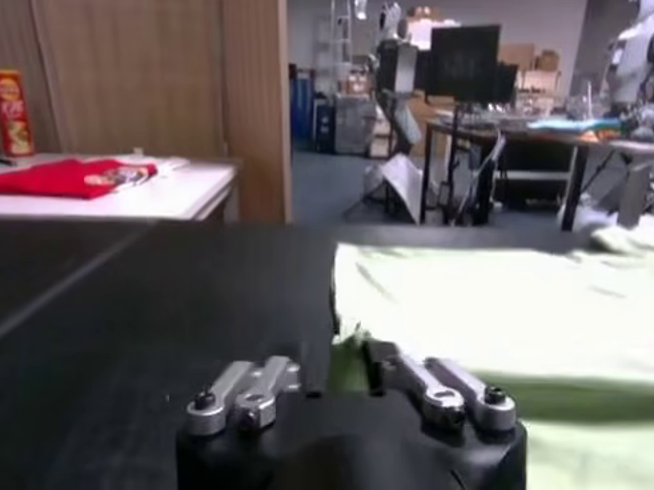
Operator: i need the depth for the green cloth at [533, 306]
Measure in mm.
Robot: 356
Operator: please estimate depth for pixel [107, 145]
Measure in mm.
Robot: 1295
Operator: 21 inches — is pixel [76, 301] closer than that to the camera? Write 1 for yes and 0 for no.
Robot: 1
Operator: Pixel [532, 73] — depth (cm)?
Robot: 649.5
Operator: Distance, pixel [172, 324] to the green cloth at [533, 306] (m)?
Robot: 0.291
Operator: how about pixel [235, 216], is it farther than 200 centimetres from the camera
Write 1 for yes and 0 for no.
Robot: 0
